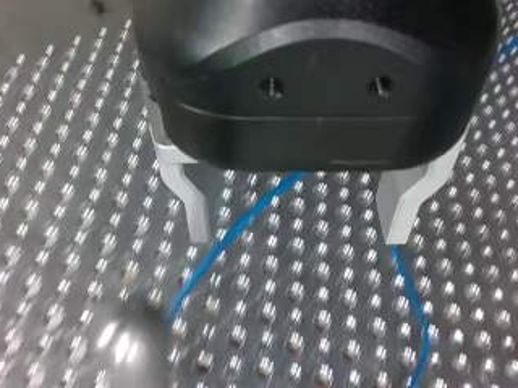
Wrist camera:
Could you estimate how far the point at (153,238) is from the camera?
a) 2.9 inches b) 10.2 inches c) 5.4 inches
b
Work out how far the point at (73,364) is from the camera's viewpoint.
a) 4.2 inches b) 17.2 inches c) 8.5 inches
c
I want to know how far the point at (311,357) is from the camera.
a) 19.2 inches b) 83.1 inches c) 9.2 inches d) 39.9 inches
c
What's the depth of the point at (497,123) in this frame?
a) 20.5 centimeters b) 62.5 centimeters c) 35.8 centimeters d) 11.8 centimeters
c
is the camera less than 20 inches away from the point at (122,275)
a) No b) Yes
b
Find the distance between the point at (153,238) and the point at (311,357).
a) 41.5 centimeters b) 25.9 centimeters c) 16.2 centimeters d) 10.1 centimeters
d
